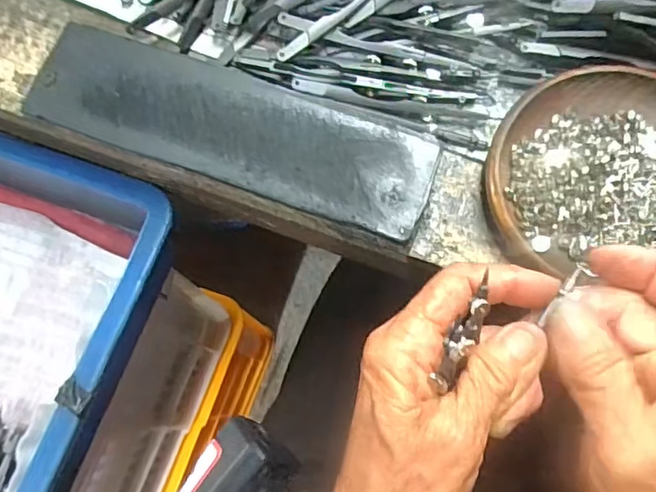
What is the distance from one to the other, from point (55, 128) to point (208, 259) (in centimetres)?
49.9

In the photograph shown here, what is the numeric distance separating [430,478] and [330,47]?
0.707 ft

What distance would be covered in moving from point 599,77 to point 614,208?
0.068 metres

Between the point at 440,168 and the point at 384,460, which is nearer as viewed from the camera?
the point at 384,460

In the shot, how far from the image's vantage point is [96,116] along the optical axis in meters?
0.284

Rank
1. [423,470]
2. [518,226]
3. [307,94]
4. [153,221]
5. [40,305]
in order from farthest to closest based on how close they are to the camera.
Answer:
[40,305] > [153,221] > [307,94] > [518,226] > [423,470]

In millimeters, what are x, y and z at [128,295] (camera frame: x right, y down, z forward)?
(-112, 28, 314)

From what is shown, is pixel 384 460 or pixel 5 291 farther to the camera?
pixel 5 291

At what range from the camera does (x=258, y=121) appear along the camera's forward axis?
0.285m

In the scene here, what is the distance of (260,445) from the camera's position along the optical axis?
21.7cm

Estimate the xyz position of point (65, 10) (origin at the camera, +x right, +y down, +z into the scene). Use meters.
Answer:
(-0.150, -0.135, 0.321)

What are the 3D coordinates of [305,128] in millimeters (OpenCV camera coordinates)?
(-11, -59, 283)

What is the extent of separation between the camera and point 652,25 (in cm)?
27.0

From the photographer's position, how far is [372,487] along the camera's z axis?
0.186 metres

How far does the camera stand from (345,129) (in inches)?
11.07

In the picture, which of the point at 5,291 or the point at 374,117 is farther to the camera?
the point at 5,291

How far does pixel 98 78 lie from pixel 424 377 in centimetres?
22.4

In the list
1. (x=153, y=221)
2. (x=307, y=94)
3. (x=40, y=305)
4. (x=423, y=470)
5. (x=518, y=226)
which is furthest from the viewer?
(x=40, y=305)

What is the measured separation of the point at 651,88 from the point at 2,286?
41.5cm

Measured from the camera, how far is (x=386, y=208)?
27.1 centimetres

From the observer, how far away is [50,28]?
0.320 meters

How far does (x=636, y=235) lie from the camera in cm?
26.3

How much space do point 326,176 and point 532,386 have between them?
13.4 cm
